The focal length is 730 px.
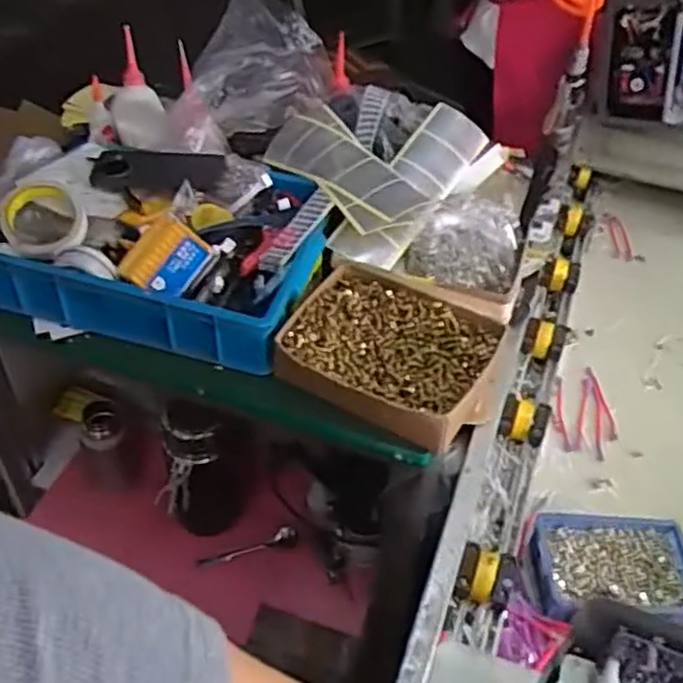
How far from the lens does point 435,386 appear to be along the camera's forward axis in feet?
2.523

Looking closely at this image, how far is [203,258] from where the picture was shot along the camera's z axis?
833 mm

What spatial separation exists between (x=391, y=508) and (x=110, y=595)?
0.602m

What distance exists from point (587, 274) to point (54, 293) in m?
0.754

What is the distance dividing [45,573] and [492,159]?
902 millimetres

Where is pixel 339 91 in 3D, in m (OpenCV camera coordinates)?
(-0.004, -0.362, 1.068)

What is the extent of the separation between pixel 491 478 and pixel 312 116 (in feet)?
1.898

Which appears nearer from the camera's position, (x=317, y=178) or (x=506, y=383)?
(x=506, y=383)

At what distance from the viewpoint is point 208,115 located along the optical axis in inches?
40.12

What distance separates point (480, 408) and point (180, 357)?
1.121 feet

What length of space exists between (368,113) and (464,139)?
5.46 inches

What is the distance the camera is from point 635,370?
977 millimetres

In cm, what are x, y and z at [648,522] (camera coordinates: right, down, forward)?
(31.1, 18.4, 74.6)

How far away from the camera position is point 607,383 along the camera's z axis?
958 mm

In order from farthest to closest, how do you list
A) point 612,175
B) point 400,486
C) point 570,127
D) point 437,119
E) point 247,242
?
point 612,175
point 570,127
point 437,119
point 247,242
point 400,486

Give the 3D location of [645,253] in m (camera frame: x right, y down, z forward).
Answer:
(0.481, -0.138, 1.173)

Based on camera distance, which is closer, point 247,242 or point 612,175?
point 247,242

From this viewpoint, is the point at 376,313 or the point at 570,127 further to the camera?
the point at 570,127

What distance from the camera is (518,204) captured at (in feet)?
3.209

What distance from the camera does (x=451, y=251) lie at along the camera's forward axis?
0.901 meters

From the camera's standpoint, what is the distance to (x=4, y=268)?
83.2cm

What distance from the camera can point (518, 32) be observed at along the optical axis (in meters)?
1.399

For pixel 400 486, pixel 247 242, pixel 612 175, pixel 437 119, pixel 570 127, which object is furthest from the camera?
pixel 612 175
